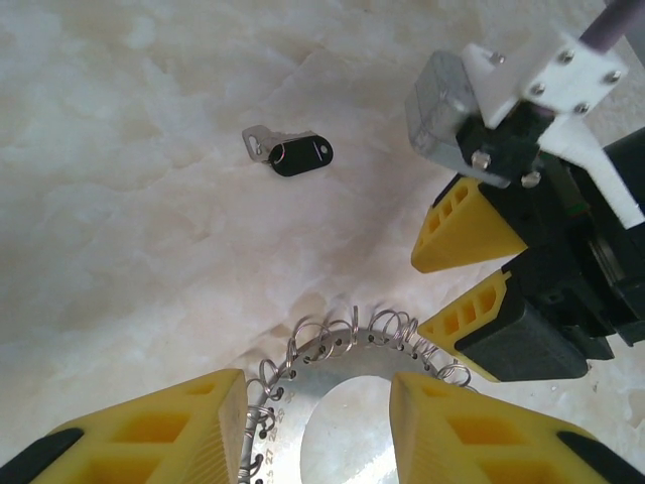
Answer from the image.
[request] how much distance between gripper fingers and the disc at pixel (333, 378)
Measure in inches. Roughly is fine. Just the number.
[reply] 6
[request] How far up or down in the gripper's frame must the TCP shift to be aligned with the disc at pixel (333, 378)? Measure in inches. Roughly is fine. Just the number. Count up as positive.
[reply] -4
